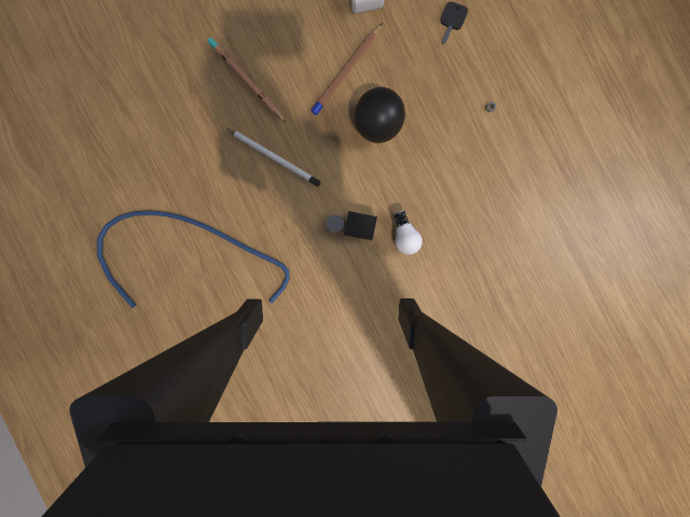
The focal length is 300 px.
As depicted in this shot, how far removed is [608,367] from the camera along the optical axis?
0.36 metres

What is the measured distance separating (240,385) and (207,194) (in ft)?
0.78

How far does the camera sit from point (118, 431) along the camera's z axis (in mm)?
72

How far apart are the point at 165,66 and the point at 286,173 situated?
201mm

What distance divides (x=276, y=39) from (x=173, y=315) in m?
0.36

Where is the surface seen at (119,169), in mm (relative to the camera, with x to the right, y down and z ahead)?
(-281, -111, 372)

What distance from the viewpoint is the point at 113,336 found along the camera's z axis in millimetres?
373

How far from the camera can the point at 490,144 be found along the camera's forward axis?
0.36 meters

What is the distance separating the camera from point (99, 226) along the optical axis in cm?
37.3

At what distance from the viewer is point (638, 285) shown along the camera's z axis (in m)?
0.36

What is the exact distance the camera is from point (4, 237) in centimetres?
37.6

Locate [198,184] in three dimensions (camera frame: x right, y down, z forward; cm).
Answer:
(-18.0, -9.1, 37.0)

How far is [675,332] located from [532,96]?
329mm

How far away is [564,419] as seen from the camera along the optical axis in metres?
0.36

